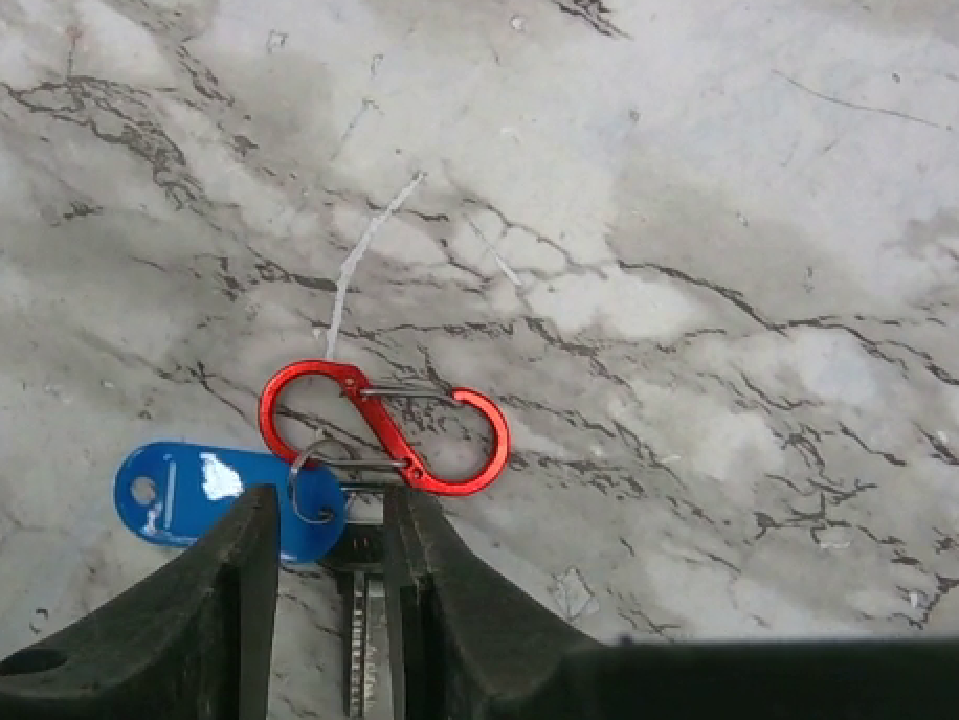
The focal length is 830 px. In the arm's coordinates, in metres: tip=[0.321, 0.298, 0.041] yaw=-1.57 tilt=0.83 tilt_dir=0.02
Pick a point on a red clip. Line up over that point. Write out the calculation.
Red clip: at (367, 396)
Spot straight below the gripper: (336, 481)
Offset right in the picture: about 0.007 m
Offset up in the picture: about 0.018 m
Picture right, in the arm's axes = (cos(yaw), sin(yaw)) = (cos(-1.57), sin(-1.57)) = (0.001, -1.000)
Picture up, in the arm's axes = (-sin(yaw), cos(yaw)) = (1.000, 0.001)
Move = offset right * picture right + offset up * picture up = 0.007 * (0.001, -1.000) + 0.018 * (1.000, 0.001) = (0.018, -0.007) m
Target = tip + move = (0.321, 0.298) + (0.018, -0.007) = (0.339, 0.291) m
Distance to move = sqrt(0.018^2 + (-0.007)^2) = 0.019 m
Already lined up (within 0.02 m)? 0.019 < 0.02, so yes
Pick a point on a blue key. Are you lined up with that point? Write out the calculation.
Blue key: at (176, 488)
Spot straight below the gripper: (336, 481)
Offset right in the picture: about -0.033 m
Offset up in the picture: about -0.001 m
Picture right, in the arm's axes = (cos(yaw), sin(yaw)) = (cos(-1.57), sin(-1.57)) = (0.001, -1.000)
Picture up, in the arm's axes = (-sin(yaw), cos(yaw)) = (1.000, 0.001)
Move = offset right * picture right + offset up * picture up = -0.033 * (0.001, -1.000) + (-0.001) * (1.000, 0.001) = (-0.001, 0.033) m
Target = tip + move = (0.321, 0.298) + (-0.001, 0.033) = (0.320, 0.331) m
Distance to move = sqrt((-0.001)^2 + 0.033^2) = 0.033 m
Lined up (within 0.02 m)? 0.033 >= 0.02, so no
